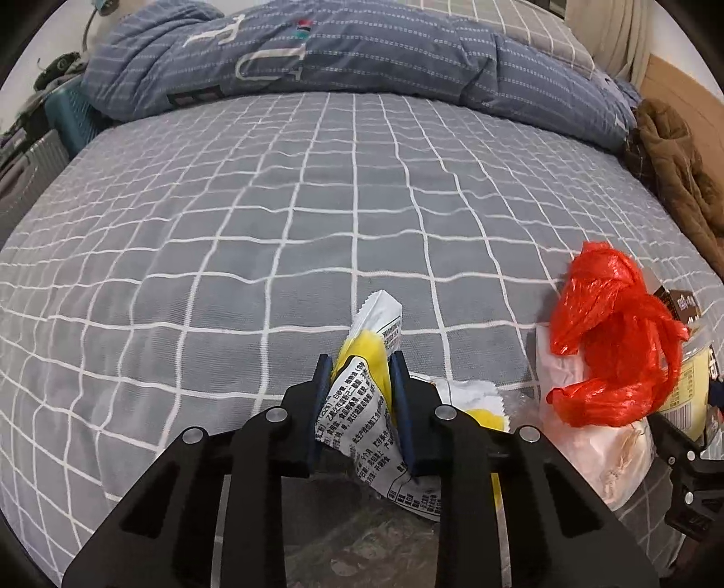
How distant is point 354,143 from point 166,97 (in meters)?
0.558

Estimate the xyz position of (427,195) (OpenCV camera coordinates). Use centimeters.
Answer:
(5.9, -8.9, 22.7)

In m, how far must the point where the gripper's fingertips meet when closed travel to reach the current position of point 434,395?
0.052

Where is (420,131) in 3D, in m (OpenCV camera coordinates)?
(0.085, -0.233, 0.336)

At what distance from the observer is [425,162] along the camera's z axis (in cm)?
27.3

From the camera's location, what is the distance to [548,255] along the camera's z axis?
19.0 centimetres

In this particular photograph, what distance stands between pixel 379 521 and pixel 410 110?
531 millimetres

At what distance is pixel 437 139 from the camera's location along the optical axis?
0.323 meters

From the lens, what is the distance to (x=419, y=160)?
27.4 centimetres

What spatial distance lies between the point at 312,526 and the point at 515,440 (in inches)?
3.47

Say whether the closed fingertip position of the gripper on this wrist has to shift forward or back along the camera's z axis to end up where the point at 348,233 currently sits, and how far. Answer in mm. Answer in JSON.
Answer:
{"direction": "forward", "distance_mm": 57}

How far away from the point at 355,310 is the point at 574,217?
284mm

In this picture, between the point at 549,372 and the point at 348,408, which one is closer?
the point at 348,408

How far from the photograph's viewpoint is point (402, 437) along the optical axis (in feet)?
0.234

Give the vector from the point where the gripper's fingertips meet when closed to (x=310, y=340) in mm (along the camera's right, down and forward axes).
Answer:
(-24, -13, 6)

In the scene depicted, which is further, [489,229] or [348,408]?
[489,229]

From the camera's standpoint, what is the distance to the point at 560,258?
0.622 feet

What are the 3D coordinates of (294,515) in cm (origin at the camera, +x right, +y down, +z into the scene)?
(-2.7, 9.2, 8.8)

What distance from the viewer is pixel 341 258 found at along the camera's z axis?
6.78 inches

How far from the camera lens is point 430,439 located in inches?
2.63

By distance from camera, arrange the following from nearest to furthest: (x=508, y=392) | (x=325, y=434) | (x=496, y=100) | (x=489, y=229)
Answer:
(x=325, y=434), (x=508, y=392), (x=489, y=229), (x=496, y=100)

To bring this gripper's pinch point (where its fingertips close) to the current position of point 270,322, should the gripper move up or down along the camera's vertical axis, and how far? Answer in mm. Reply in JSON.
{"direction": "up", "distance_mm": 21}

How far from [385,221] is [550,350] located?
0.462 feet

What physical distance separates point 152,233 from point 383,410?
0.741 feet

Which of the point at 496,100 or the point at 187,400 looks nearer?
the point at 187,400

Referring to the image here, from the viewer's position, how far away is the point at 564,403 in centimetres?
7.3

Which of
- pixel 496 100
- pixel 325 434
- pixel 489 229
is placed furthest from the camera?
pixel 496 100
